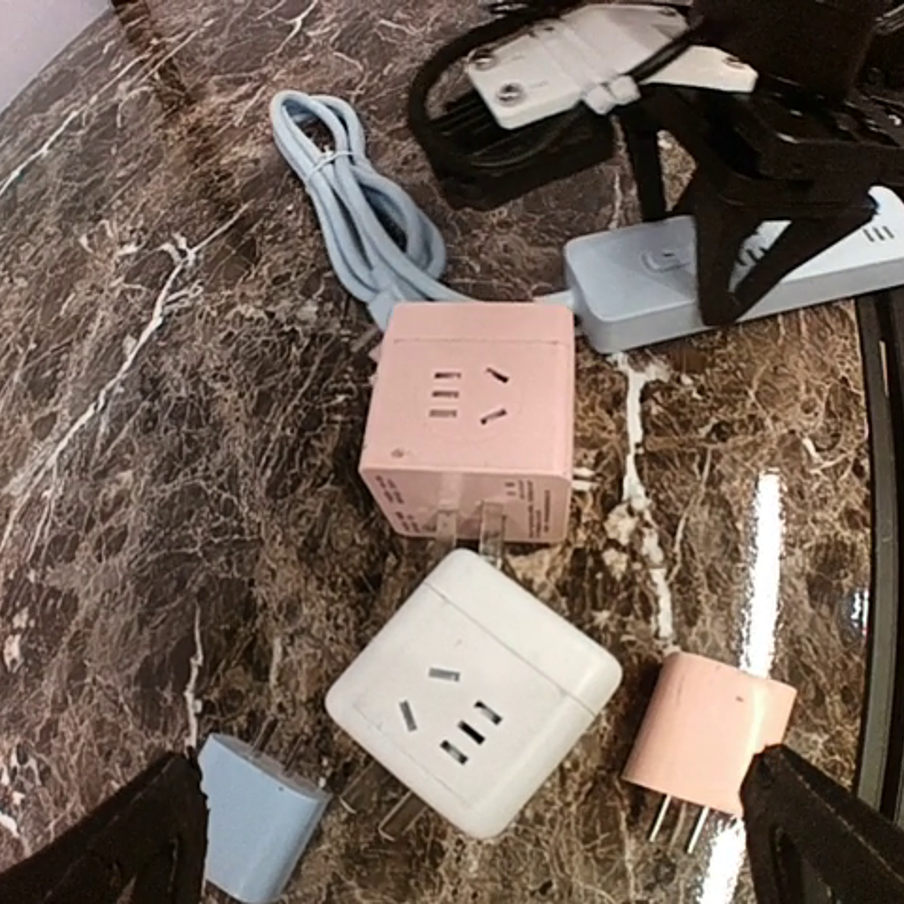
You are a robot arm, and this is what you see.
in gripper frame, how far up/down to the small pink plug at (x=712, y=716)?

Down by 49 mm.

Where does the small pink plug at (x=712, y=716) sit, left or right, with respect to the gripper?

Right.

